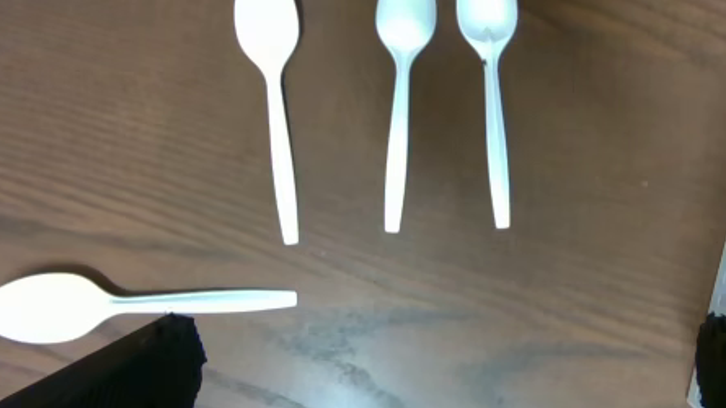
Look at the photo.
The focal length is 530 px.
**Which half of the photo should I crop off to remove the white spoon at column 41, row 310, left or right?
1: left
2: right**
1

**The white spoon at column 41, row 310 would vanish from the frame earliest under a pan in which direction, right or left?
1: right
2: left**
1

